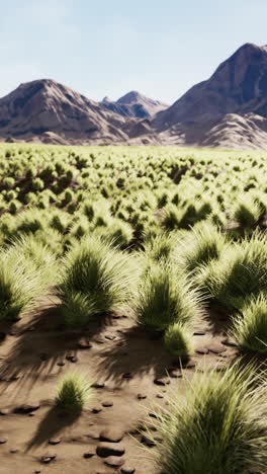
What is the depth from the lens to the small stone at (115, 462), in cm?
249.1
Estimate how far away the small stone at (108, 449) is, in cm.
257.4
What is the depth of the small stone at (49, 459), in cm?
250.6
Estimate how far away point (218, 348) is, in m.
3.943
